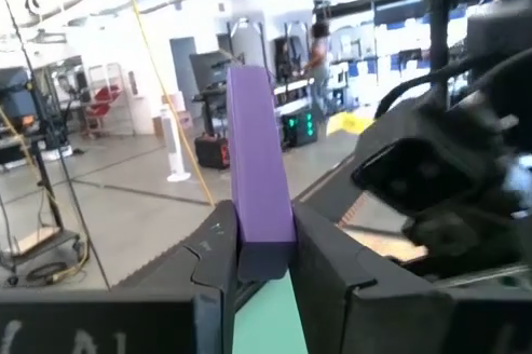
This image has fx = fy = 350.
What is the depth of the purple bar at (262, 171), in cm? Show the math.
True size ≈ 1.5 cm
Edge pixels: (232, 174), (284, 170)
Apparent size = √((284 − 232)² + (174 − 170)²) = 52 px
Depth = focal length × true size ÷ apparent size = 350 × 1.5 ÷ 52 = 10.1 cm
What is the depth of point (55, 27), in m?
5.181
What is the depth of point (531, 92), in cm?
17.6
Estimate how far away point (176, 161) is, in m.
4.210
